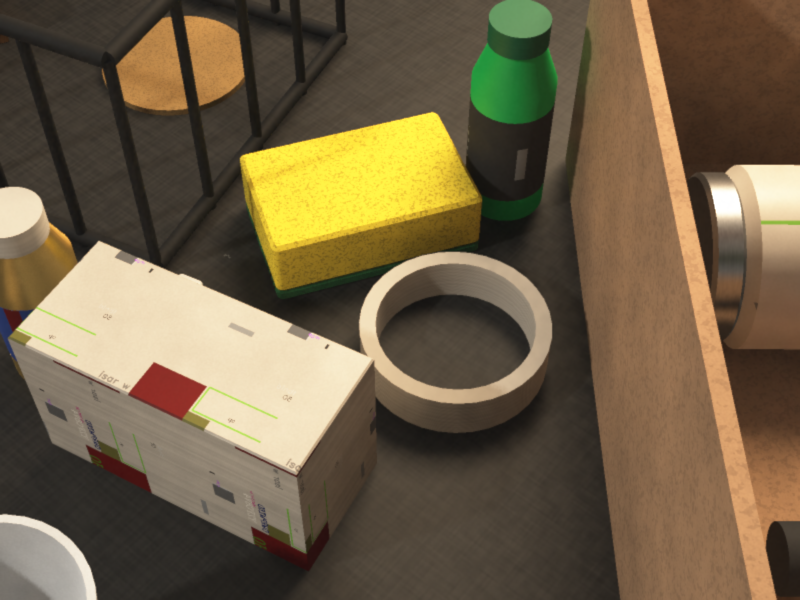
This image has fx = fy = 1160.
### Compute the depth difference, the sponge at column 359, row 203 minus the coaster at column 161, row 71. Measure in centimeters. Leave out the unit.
-11.8

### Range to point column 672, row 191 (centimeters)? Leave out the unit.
40.0

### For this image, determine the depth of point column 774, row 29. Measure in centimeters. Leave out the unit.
57.7

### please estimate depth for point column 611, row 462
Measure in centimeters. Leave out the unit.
50.8

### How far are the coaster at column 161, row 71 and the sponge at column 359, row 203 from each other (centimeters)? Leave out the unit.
19.3

